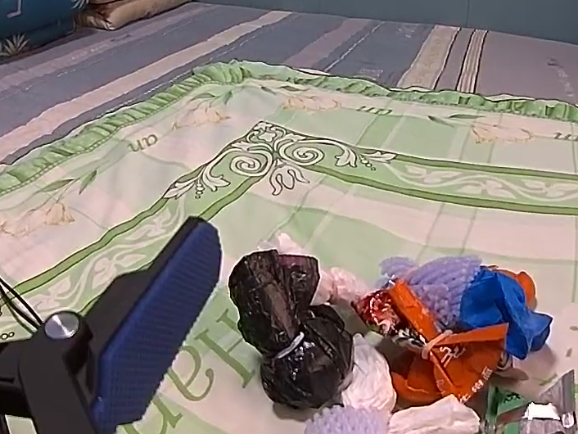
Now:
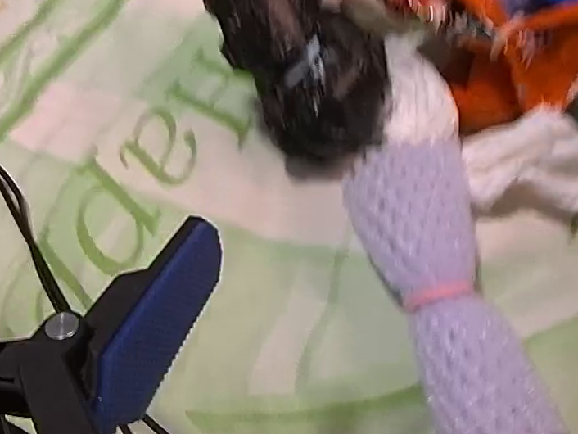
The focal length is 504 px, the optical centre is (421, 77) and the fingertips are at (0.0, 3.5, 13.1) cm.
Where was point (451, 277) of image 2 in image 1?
out of view
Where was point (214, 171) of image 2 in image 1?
[223, 398]
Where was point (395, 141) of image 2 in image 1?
[345, 404]
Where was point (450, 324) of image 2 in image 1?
out of view
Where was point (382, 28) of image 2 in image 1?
[354, 325]
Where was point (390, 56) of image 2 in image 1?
[355, 348]
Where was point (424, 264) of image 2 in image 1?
out of view
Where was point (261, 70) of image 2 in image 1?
[262, 346]
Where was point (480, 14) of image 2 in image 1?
[416, 331]
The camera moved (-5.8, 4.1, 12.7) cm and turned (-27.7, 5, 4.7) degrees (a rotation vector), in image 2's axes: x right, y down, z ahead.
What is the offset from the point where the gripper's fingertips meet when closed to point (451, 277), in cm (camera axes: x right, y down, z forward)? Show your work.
Same point in image 1: out of view, so can't triangulate
Estimated depth ≈ 18.4 cm
Right of the camera ≈ 1.1 cm
Down from the camera ≈ 7.7 cm
Offset = (right, down, depth) - fingertips = (1.1, 7.7, 18.4) - (0.0, 3.5, 13.1) = (1.1, 4.2, 5.3) cm
Between the fingers? no
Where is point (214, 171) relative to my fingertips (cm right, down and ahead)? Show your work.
Same point in image 1: (223, 398)
Lens distortion: too large to triangulate
Estimated depth ≈ 25.6 cm
Right of the camera ≈ -11.3 cm
Down from the camera ≈ 5.1 cm
Offset = (right, down, depth) - fingertips = (-11.3, 5.1, 25.6) - (0.0, 3.5, 13.1) = (-11.3, 1.6, 12.5) cm
Between the fingers? no
